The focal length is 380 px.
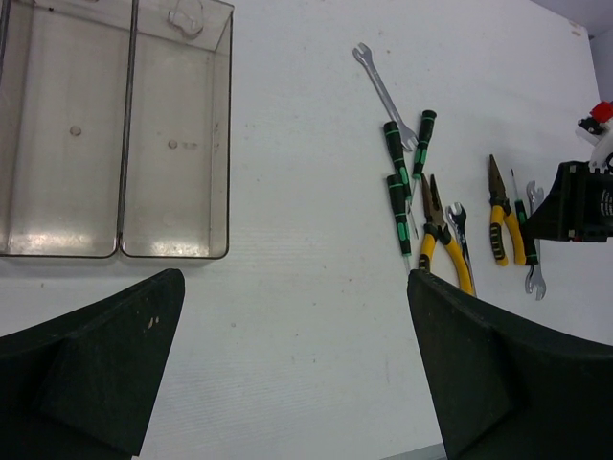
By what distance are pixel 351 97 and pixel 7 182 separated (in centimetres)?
34.9

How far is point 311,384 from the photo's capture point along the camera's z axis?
0.36m

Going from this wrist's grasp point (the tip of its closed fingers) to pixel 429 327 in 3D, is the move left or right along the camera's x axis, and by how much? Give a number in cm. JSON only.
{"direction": "right", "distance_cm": 4.6}

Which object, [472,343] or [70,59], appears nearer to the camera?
[472,343]

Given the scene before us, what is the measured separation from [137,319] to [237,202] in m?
0.26

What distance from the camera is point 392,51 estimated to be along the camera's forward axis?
0.49 metres

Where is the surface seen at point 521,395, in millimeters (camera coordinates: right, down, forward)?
(41, 31, 71)

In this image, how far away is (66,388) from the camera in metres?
0.08

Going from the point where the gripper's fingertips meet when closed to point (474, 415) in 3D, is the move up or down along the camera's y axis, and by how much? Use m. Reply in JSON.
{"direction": "down", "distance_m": 0.028}

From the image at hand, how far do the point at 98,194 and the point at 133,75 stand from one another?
116 millimetres

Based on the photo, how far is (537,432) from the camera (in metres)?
0.07

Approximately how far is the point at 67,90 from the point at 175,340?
22.8cm

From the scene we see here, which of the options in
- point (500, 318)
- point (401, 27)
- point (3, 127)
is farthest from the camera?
point (401, 27)

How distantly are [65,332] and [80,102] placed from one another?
0.30 meters

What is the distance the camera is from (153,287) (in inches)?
4.83

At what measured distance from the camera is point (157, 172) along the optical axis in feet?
1.09

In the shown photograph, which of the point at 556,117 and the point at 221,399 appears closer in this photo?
the point at 221,399

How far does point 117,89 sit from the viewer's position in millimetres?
328

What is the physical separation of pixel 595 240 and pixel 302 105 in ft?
1.28

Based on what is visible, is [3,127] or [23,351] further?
[3,127]

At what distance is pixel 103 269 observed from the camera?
0.30m

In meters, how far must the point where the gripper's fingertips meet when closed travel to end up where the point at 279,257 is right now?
0.22

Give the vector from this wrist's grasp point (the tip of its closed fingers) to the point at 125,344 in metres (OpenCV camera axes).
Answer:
(-0.045, 0.014, -0.046)

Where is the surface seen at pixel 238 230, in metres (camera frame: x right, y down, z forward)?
(-0.068, -0.005, 0.357)

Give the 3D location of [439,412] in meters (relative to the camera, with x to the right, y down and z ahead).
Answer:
(0.041, 0.056, 0.116)

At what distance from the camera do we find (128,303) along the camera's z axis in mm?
106

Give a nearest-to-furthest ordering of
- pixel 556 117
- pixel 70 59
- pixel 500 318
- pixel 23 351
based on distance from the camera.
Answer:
pixel 23 351, pixel 500 318, pixel 70 59, pixel 556 117
